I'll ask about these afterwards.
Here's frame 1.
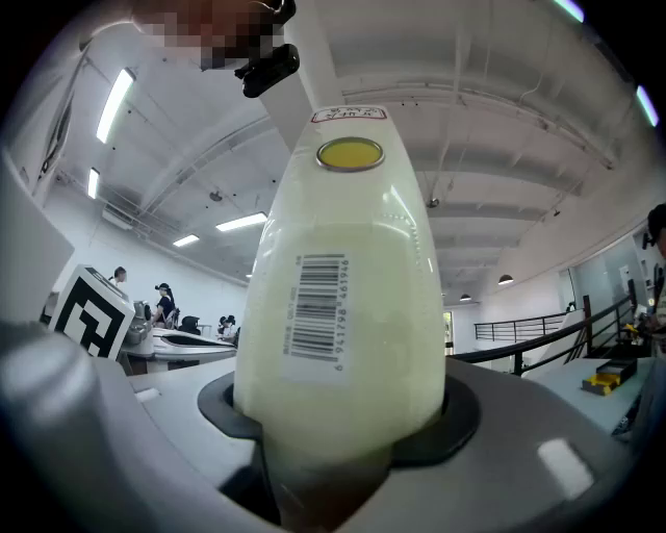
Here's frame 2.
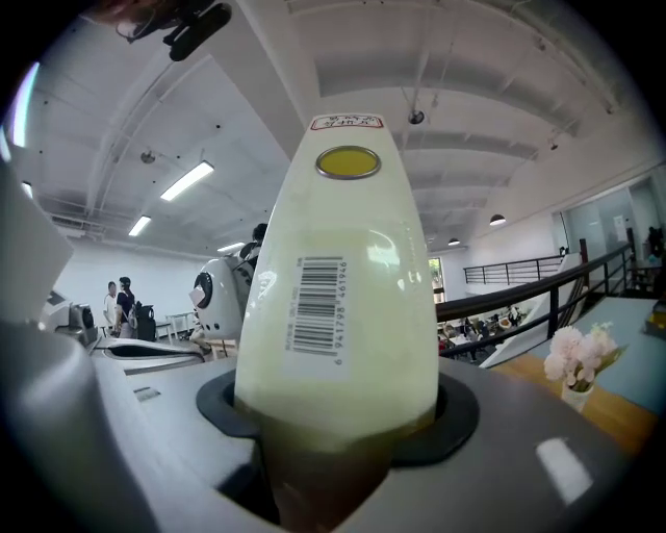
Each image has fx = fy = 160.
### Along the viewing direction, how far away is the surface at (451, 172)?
Roughly 3.18 m

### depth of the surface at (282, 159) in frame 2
Roughly 2.66 m

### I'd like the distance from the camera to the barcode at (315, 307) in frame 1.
Roughly 0.07 m

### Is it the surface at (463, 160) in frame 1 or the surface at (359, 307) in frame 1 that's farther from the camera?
The surface at (463, 160) in frame 1

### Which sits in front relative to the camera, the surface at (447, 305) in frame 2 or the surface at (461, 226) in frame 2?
The surface at (447, 305) in frame 2

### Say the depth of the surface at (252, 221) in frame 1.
Roughly 2.57 m

